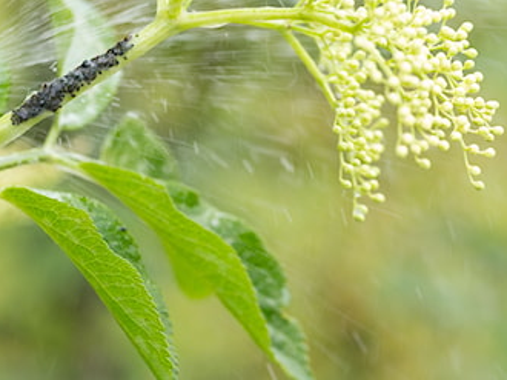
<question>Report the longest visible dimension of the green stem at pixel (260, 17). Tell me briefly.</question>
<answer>50 mm.</answer>
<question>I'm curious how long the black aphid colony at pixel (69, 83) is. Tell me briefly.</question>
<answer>Somewhere around 42 mm.</answer>
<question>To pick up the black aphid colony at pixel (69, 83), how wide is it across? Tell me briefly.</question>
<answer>6 mm or so.</answer>
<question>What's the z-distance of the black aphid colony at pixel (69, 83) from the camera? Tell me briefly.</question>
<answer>It's about 479 mm away.</answer>
